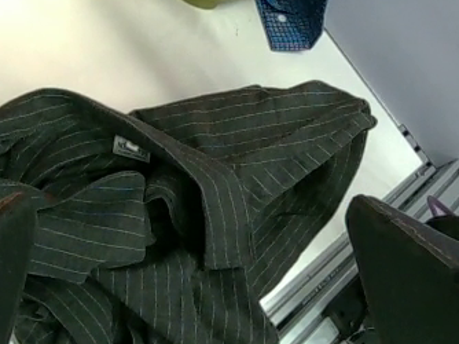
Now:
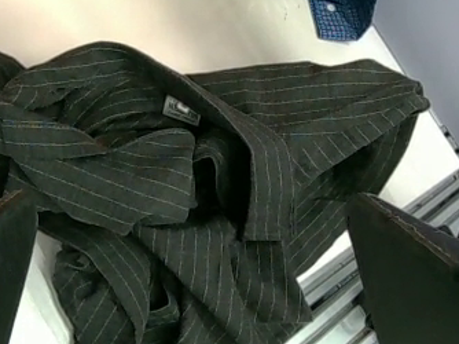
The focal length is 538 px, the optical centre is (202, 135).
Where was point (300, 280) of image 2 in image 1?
[266, 300]
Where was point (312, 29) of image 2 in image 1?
[265, 42]
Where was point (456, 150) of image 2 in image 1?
[416, 148]
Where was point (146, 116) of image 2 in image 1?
[96, 157]
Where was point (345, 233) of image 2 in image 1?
[310, 246]
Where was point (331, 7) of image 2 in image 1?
[283, 18]
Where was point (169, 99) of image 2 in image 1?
[118, 139]
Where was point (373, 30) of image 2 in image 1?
[325, 37]
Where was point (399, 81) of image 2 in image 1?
[344, 101]
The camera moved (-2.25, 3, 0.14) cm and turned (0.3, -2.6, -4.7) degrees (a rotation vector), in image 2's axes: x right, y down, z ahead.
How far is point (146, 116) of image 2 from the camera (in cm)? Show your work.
Match in image 1: (96, 157)
Lens distortion: small
Corrected for the turn = (96, 157) rotated by (-0.3, 2.6, 4.7) degrees = (120, 152)
Parallax in y = 152 - 116 = 36 px
Pixels from centre = 152 - 135 = 17 px
Depth = (focal length * move down - pixels from centre * move ahead) / parallax = (538 * 3 - 17 * 0.14) / 36 = (1614 - 2.38) / 36 = 1611.62 / 36 = 44.8 cm
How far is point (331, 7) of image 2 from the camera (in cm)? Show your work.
Match in image 1: (283, 18)
Lens distortion: small
Corrected for the turn = (283, 18) rotated by (-0.3, 2.6, 4.7) degrees = (317, 28)
Parallax in y = 28 - 7 = 21 px
Pixels from centre = 28 - 135 = -107 px
Depth = (focal length * move down - pixels from centre * move ahead) / parallax = (538 * 3 - (-107) * 0.14) / 21 = (1614 - (-14.98)) / 21 = 1628.98 / 21 = 77.6 cm
